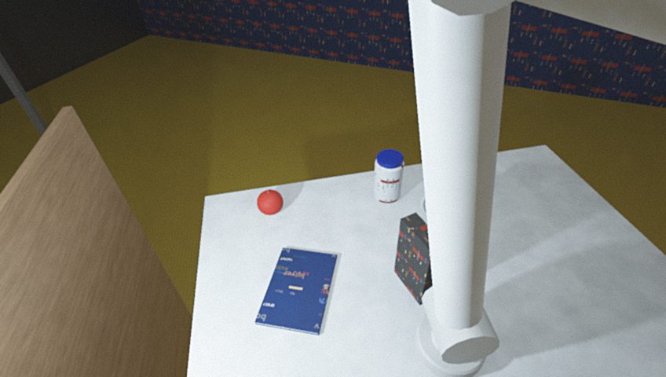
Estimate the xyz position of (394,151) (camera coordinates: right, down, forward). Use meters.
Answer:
(0.162, -0.096, 0.967)

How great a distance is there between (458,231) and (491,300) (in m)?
0.453

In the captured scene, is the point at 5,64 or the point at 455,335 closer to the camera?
the point at 455,335

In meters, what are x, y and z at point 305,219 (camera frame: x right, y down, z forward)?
(-0.075, 0.083, 0.987)

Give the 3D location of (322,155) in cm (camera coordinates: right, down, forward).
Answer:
(-7.0, -21.5, 243.6)

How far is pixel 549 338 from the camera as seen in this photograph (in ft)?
2.375

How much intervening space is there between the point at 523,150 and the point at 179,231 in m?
1.680

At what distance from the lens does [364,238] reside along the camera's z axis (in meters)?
0.931

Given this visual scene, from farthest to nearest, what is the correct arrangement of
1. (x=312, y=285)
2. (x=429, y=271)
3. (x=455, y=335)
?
(x=312, y=285)
(x=429, y=271)
(x=455, y=335)

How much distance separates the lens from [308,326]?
751 mm

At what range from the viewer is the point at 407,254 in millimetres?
760

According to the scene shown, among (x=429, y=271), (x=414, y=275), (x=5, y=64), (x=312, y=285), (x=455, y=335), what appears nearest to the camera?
(x=455, y=335)

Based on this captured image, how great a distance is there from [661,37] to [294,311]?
2.318 ft

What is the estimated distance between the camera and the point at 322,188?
3.530 feet

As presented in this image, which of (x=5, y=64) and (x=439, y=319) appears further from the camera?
(x=5, y=64)

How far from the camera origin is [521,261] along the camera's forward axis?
2.825ft

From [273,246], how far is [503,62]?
725mm

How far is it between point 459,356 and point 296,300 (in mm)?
342

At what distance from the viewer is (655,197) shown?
2042mm

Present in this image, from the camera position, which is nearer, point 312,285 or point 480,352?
point 480,352

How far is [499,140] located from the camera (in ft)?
8.191

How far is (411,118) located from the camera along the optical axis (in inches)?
108.04

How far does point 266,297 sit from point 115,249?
1.436 feet
